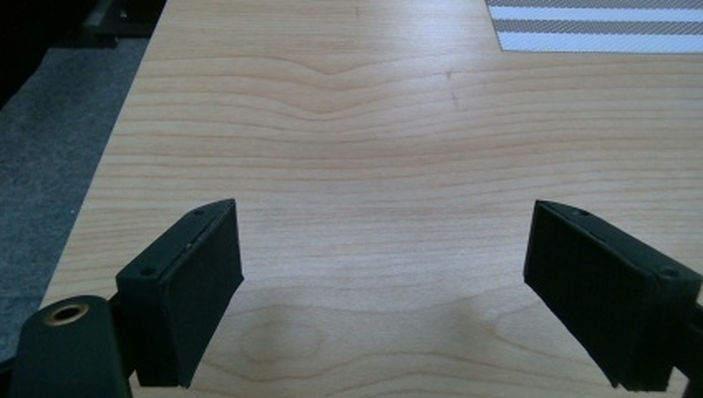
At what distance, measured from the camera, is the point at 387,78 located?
0.552 ft

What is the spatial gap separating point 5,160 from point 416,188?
1238mm

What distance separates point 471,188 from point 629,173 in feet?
0.217

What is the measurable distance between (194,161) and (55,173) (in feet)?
3.437

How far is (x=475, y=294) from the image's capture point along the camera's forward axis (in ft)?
0.392

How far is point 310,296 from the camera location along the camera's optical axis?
11.9 cm

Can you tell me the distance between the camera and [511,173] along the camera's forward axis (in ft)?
0.470

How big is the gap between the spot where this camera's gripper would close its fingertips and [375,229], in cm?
1.8

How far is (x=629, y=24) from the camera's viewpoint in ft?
0.632

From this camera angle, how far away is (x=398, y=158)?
0.479 ft

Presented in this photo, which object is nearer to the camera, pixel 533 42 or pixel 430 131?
pixel 430 131

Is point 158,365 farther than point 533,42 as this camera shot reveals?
No

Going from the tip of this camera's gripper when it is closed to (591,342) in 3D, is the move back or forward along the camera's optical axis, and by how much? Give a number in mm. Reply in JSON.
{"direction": "back", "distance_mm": 40}

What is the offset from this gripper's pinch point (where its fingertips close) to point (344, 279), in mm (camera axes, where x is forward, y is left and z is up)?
(8, 12, -20)

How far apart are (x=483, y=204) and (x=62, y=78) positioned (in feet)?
4.569

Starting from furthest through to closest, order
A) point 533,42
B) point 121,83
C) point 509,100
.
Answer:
point 121,83 → point 533,42 → point 509,100

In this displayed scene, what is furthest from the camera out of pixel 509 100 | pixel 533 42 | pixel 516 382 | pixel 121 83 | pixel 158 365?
pixel 121 83

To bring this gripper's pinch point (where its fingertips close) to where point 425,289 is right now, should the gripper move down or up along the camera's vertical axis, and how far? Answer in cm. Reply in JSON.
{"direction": "down", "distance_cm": 2.3}

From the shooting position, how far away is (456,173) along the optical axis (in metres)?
0.143

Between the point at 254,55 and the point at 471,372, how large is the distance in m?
0.162

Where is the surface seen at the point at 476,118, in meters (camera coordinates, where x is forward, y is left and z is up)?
(0.157, -0.055, 0.035)

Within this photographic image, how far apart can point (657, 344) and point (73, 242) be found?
0.166 meters

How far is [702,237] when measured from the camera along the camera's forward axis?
13.1 centimetres

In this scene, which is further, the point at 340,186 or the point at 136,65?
the point at 136,65

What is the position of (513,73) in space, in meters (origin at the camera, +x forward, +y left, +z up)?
(0.172, -0.077, 0.060)

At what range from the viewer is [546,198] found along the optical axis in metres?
0.138

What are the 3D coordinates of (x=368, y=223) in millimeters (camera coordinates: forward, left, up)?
(132, -6, -9)
